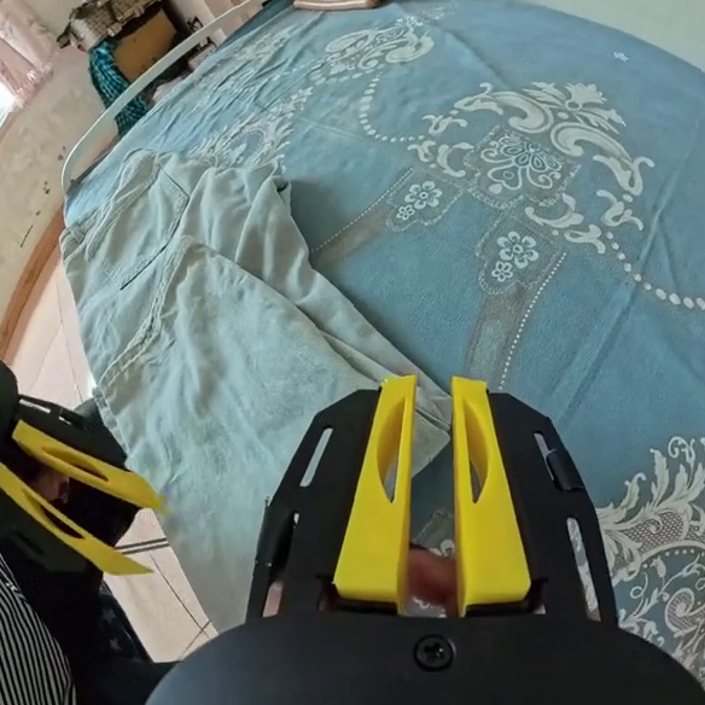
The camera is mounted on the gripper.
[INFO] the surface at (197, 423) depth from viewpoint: 33 cm
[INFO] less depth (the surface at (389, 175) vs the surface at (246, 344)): The surface at (246, 344)
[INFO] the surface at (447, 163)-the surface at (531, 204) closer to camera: The surface at (531, 204)
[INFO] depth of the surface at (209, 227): 42 cm
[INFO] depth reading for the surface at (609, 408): 22 cm
